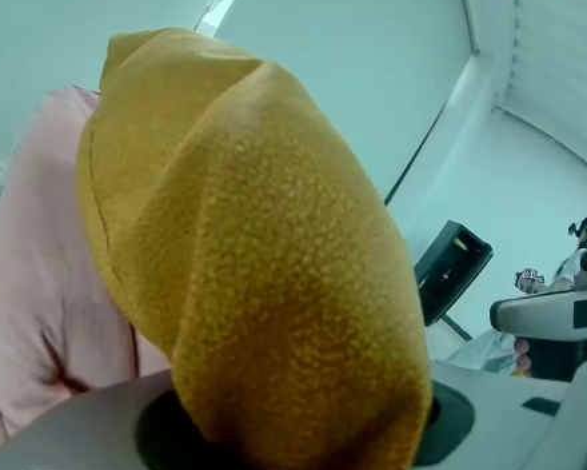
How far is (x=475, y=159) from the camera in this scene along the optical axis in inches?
78.22

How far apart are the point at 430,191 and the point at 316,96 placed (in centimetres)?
154.0

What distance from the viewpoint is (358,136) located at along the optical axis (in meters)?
1.010

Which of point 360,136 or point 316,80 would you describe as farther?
point 360,136

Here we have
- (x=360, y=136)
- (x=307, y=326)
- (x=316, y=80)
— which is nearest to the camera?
(x=307, y=326)

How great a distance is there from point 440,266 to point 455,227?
440 millimetres

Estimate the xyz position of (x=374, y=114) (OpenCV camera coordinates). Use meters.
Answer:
(0.429, -0.668, 0.977)

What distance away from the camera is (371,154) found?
3.906 feet

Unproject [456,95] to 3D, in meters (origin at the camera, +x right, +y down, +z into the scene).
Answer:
(1.477, -1.344, 1.358)

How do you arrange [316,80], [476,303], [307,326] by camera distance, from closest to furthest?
[307,326] → [316,80] → [476,303]

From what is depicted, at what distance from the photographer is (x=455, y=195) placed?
2.169 meters

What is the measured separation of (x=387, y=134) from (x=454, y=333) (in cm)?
256.1

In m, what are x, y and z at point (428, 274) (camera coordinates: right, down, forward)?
(1.459, 0.400, 1.875)

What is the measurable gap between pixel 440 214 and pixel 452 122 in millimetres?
1245

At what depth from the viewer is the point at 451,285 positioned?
1.794 meters

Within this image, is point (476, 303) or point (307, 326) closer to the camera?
point (307, 326)

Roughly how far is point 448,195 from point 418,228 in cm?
60.2

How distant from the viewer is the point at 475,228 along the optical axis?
201.4 cm

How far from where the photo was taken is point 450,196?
221.3 cm

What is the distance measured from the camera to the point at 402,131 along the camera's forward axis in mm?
1267

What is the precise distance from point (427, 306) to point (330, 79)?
230.9 centimetres

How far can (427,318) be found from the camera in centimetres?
190.7
